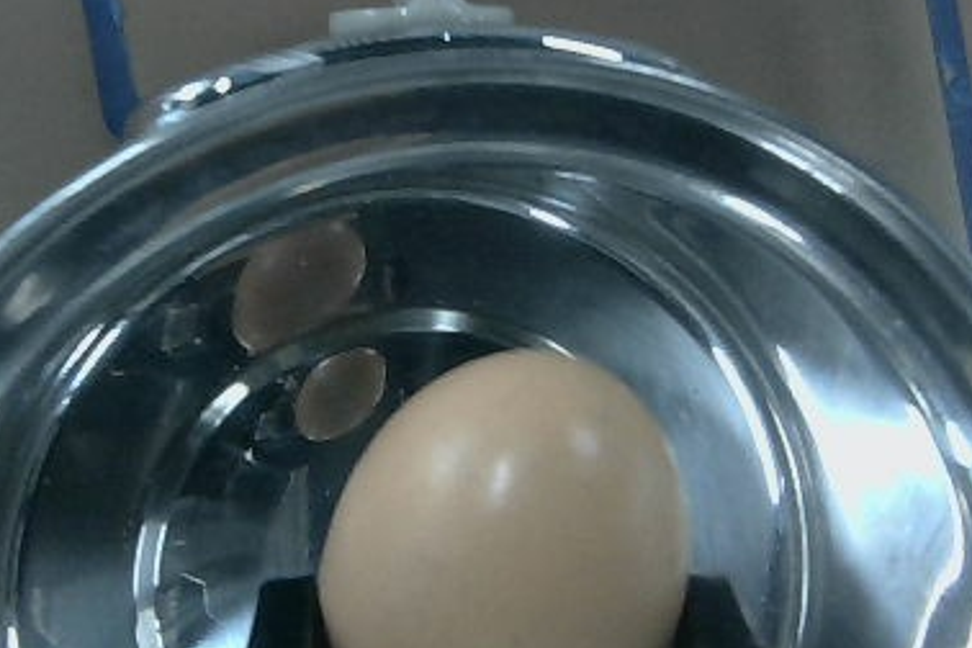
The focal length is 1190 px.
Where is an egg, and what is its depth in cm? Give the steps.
Location: (502, 574)
Endpoints: (331, 521), (673, 635)
Apparent span = √((673 - 331)² + (635 - 521)²) = 360 px
True span ≈ 4.4 cm
Distance = focal length · true span / apparent span = 1190 · 4.4 / 360 = 14.5 cm
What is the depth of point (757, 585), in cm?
24.0
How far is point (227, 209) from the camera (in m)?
0.198
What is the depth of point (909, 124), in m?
0.320
